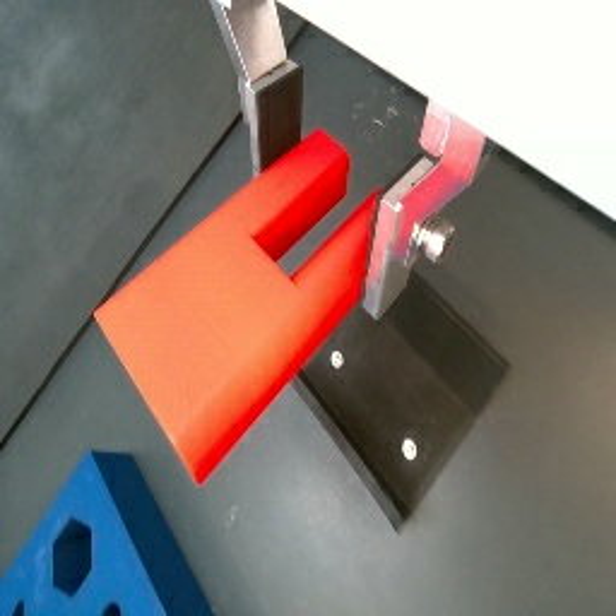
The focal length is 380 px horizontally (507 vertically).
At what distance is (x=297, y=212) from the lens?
0.148 meters

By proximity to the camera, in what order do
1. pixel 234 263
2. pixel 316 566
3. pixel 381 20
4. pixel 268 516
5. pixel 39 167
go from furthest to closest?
pixel 39 167 → pixel 268 516 → pixel 316 566 → pixel 234 263 → pixel 381 20

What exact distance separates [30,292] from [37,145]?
11.1 cm

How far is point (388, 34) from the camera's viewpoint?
0.081 metres

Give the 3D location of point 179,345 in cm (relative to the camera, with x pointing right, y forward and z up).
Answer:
(-3.7, 11.4, -0.8)

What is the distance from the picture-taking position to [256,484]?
31.6 centimetres

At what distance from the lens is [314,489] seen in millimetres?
300

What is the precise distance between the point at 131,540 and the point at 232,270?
0.235m

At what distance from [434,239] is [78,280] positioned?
0.398 metres

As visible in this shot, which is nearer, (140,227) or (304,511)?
(304,511)

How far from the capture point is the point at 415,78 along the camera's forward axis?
81 millimetres

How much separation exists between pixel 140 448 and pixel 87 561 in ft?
0.267

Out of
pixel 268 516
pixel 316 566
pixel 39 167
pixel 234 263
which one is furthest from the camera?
pixel 39 167

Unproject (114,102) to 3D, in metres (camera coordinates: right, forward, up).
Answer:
(-0.186, 0.372, 0.155)

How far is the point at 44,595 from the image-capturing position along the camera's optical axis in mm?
296

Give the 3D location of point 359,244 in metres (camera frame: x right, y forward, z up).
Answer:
(0.022, 0.139, 0.018)

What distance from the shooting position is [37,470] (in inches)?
15.39

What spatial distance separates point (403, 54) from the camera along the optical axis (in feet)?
0.263

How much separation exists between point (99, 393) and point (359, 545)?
28.3 cm

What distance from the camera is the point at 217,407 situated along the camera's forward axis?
109 mm

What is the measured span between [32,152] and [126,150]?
84 millimetres

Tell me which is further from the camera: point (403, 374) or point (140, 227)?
point (140, 227)

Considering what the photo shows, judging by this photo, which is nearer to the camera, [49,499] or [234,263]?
[234,263]
